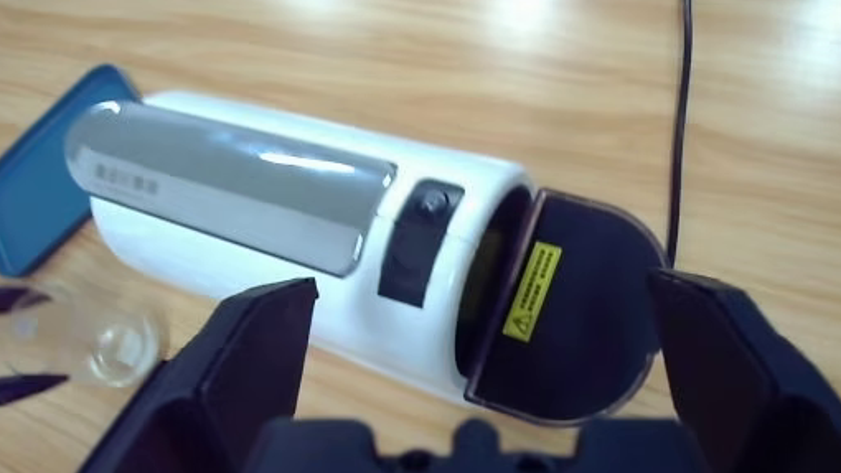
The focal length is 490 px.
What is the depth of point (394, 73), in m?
0.474
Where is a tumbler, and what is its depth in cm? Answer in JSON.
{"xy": [116, 350], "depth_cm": 47.2}
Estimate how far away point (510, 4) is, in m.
0.462
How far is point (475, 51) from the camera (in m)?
0.458
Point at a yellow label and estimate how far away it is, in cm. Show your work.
Pixel: (531, 294)
Edge pixels: (515, 337), (549, 244)
Apparent size = sqrt((549 - 515)**2 + (337 - 244)**2) = 99 px
Actual size ~ 4.5 cm
Depth = focal length * actual size / apparent size = 490 * 4.5 / 99 = 22.3 cm
